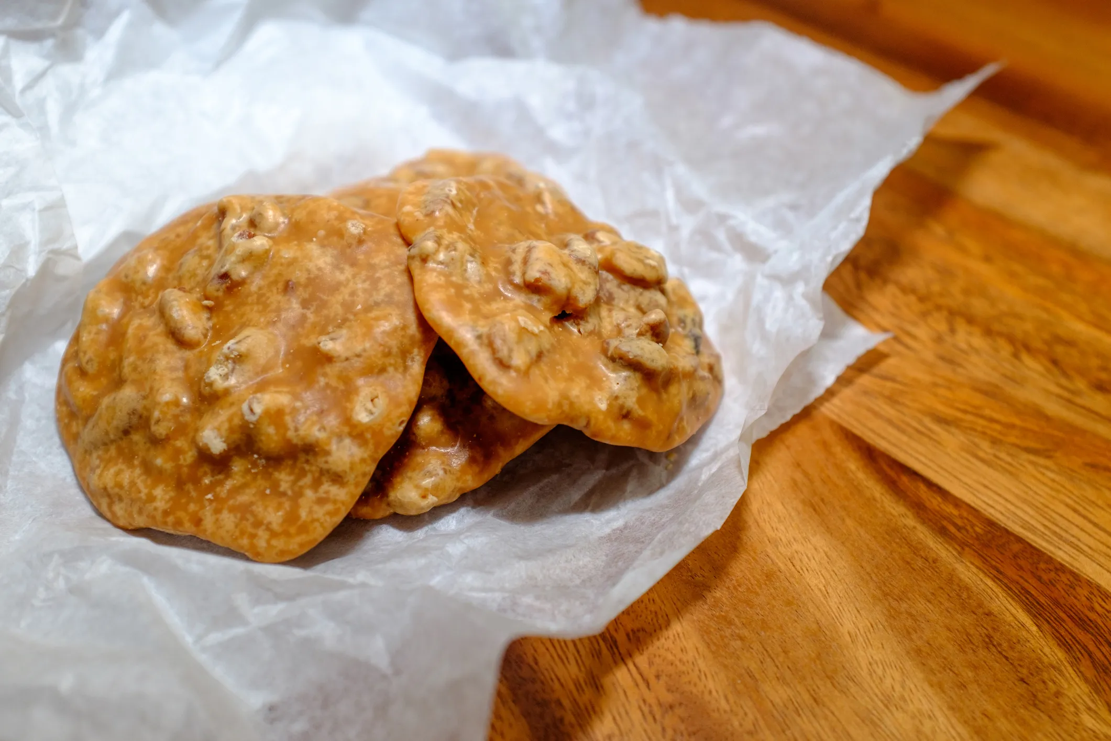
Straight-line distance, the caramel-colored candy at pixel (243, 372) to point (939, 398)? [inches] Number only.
5.7
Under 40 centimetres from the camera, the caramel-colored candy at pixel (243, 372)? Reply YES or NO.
YES
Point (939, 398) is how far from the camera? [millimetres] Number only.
239
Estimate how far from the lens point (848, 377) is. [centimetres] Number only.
24.2
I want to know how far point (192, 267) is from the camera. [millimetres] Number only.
206
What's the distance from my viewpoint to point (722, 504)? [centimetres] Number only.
20.3
